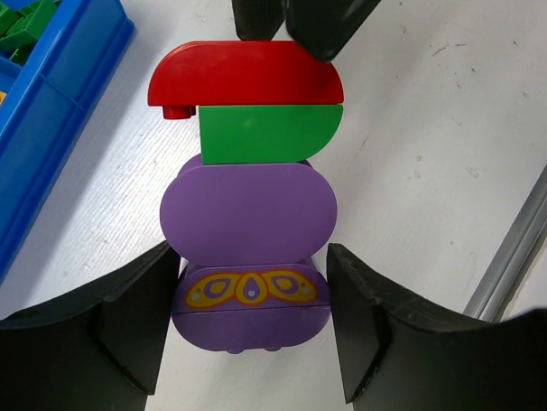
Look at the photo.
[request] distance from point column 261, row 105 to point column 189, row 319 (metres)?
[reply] 0.084 metres or so.
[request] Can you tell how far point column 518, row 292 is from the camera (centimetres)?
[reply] Somewhere near 31.9 centimetres.
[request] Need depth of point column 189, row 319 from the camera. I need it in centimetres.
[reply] About 13.6 centimetres.
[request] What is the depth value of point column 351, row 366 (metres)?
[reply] Roughly 0.106 metres.
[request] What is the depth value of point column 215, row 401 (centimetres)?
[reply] Its depth is about 28.4 centimetres.
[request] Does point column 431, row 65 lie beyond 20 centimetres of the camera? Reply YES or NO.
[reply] YES
